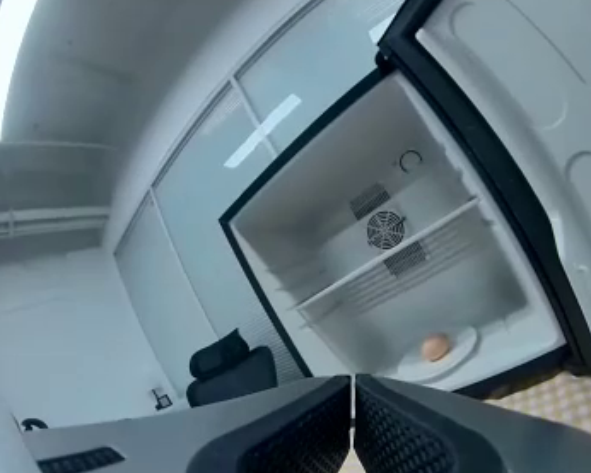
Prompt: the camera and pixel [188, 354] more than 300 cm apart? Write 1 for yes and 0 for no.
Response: 0

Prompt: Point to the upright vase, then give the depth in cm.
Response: not in frame

